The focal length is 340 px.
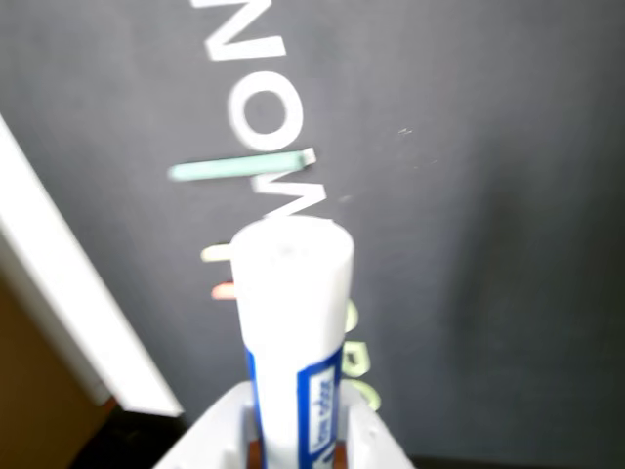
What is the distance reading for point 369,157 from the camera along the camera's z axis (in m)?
0.171

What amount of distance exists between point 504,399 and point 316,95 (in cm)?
21.9

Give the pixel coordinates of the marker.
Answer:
[292,333]

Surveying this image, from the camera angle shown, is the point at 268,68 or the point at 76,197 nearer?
the point at 268,68

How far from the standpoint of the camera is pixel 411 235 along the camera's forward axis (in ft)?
0.606

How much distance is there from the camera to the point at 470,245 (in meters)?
0.178

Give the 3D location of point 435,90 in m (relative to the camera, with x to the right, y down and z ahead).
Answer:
(0.054, -0.065, 0.149)

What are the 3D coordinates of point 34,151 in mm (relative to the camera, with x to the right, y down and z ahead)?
(-196, -62, 239)

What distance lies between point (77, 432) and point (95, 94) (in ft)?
1.461

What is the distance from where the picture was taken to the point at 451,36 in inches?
5.45

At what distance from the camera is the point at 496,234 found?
6.72 inches

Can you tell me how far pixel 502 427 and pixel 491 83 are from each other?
0.222 meters

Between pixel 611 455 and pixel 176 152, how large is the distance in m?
0.344

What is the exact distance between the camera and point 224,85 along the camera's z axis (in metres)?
0.176

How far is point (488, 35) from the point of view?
0.442 ft

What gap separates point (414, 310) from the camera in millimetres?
207

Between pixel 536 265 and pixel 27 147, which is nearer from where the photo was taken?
pixel 536 265

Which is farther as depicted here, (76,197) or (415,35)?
(76,197)
